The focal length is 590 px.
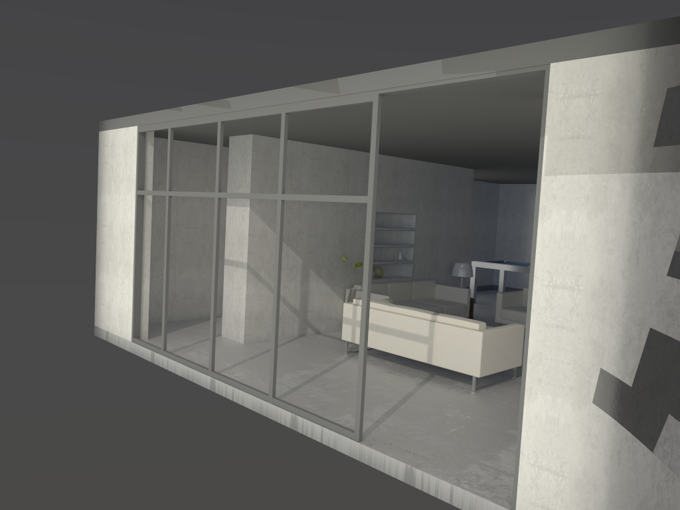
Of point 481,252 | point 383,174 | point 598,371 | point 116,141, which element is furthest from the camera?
point 481,252

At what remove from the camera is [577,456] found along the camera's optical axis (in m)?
3.08

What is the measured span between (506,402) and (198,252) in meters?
4.88

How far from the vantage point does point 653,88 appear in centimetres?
279

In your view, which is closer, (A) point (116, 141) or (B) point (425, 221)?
(A) point (116, 141)

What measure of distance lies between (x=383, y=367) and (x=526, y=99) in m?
3.31

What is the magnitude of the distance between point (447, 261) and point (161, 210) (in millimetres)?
4679

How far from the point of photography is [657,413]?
2.80 metres

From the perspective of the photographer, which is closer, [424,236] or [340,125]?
[340,125]

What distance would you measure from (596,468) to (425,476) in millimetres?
1153

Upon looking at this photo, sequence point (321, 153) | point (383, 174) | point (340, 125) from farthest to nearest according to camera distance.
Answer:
point (383, 174)
point (321, 153)
point (340, 125)

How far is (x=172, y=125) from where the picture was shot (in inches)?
242

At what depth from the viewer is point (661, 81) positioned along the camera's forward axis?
2769 mm

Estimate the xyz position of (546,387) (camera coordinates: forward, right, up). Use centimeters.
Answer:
(320, 112, -72)

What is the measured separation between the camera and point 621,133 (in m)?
2.90

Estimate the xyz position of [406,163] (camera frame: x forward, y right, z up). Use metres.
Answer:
(8.89, 1.01, 1.38)

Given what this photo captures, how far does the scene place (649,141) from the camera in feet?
9.21

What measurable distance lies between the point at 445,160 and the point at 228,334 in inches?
161

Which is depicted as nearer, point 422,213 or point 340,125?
point 340,125

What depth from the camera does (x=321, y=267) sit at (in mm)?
7874

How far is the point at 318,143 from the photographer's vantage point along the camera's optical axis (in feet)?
24.7

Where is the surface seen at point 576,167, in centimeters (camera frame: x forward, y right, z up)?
(306, 123, 45)

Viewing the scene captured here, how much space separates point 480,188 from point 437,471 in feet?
33.3
